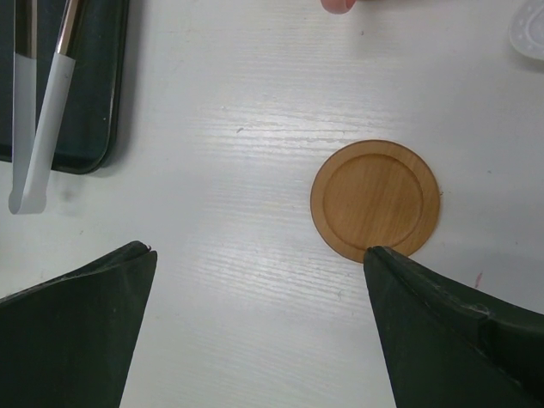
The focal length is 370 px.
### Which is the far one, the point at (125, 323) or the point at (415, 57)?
The point at (415, 57).

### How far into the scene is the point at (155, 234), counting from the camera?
About 13.1 in.

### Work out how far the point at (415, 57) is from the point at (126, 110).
About 9.6 in.

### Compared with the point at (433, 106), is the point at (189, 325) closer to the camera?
No.

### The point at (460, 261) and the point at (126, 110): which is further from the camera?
The point at (126, 110).

